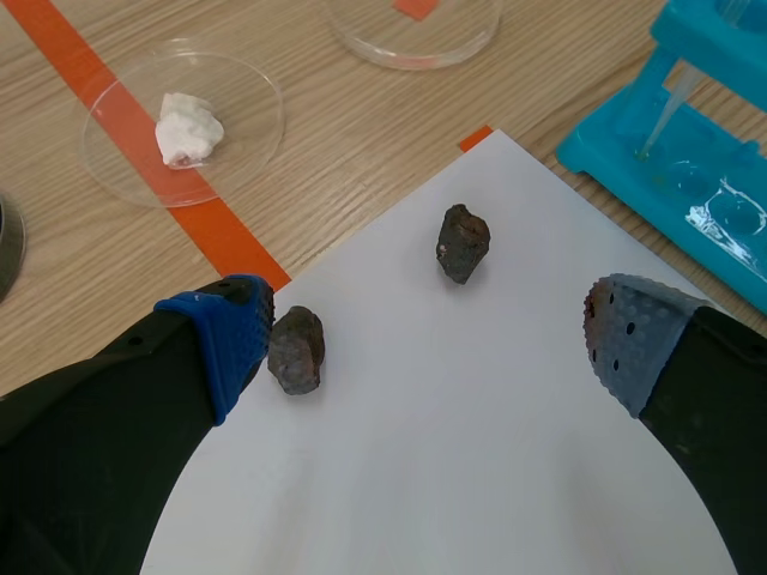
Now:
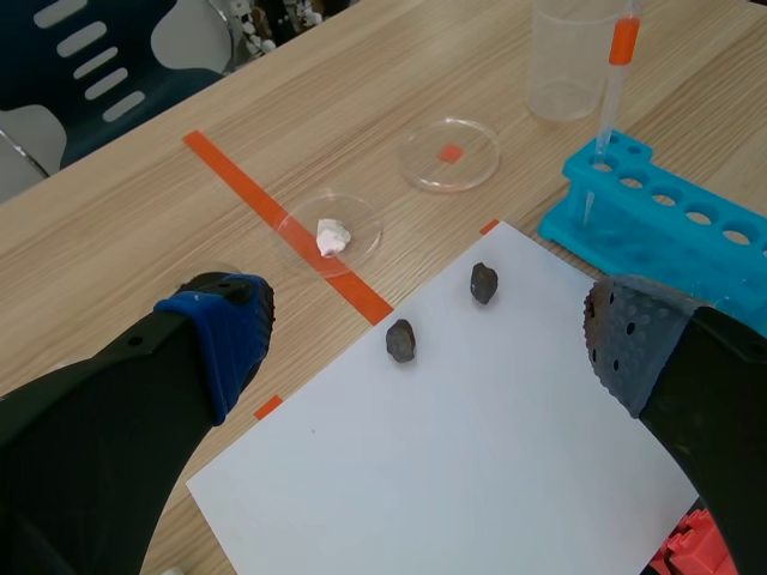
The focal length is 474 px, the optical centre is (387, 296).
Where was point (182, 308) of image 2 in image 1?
on the gripper
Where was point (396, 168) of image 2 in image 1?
[321, 18]
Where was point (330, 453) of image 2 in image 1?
out of view
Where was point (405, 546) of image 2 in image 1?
out of view
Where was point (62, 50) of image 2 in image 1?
out of view
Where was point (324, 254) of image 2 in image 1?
[169, 161]
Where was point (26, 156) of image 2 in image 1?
out of view
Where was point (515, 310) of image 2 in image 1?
[515, 299]
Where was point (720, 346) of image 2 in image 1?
on the gripper
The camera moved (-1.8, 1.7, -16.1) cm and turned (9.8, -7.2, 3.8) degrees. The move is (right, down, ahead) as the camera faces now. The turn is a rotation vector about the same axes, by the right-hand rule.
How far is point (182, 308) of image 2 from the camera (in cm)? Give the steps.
Match in image 1: it moves with the camera, so can't triangulate
Estimated depth ≈ 8.9 cm
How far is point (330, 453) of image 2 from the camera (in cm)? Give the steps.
Match in image 1: out of view, so can't triangulate
Estimated depth ≈ 29.2 cm
